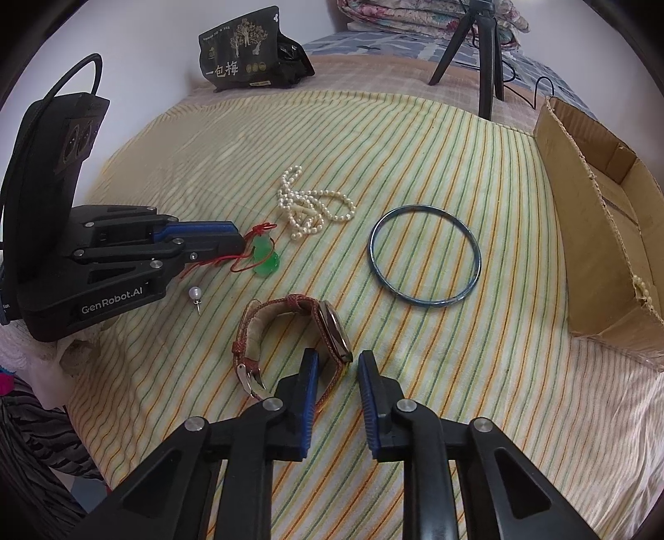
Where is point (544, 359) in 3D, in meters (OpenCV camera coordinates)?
(0.121, 0.041, 0.106)

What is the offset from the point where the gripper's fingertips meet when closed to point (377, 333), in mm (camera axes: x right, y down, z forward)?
(21, -14, 0)

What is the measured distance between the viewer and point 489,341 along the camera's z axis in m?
0.12

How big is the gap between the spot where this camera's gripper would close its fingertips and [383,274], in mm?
53

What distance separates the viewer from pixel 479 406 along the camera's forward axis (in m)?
0.10

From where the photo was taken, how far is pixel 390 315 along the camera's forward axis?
132 millimetres

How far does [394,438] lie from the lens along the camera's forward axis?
0.07 metres

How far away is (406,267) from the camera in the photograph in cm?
14.0

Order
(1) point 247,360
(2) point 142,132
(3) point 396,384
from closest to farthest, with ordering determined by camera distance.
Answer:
(3) point 396,384
(1) point 247,360
(2) point 142,132

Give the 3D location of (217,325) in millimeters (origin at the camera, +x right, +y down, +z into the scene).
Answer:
(-70, 22, 141)

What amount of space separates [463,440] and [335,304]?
0.310 feet

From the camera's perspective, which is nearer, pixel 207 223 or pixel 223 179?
pixel 207 223

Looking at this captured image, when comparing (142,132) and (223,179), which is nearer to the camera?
(223,179)

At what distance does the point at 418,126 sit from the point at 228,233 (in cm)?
20.0

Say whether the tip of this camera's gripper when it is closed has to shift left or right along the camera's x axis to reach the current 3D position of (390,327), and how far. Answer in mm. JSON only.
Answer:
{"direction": "right", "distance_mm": 28}

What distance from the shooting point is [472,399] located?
0.348 feet

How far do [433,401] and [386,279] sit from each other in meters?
0.07

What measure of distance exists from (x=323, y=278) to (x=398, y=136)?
0.16 metres

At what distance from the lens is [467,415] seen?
103 millimetres

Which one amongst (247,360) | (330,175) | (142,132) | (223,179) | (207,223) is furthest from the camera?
(142,132)

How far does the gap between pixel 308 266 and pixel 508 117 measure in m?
0.32

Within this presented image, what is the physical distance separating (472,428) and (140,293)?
14.2 cm

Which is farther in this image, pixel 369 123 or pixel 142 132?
pixel 142 132

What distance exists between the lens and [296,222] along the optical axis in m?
0.16

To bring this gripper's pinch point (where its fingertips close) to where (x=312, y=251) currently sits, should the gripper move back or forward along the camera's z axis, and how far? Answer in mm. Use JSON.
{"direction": "forward", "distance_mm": 24}

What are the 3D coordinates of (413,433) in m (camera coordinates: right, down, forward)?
(0.023, 0.042, 0.064)

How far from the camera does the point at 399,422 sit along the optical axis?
0.07 meters
